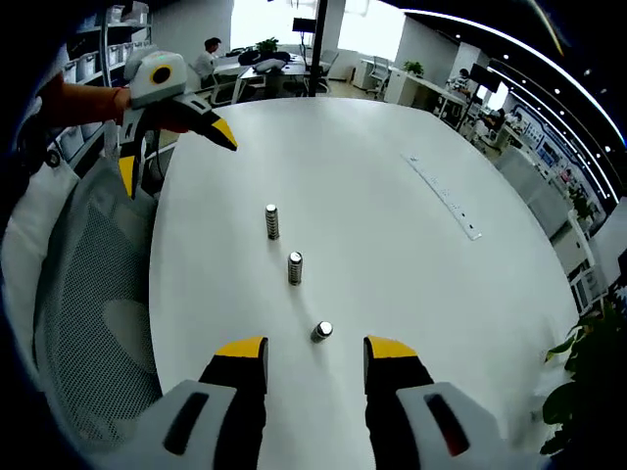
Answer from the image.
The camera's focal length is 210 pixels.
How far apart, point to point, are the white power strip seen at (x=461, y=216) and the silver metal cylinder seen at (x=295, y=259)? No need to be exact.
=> 15 in.
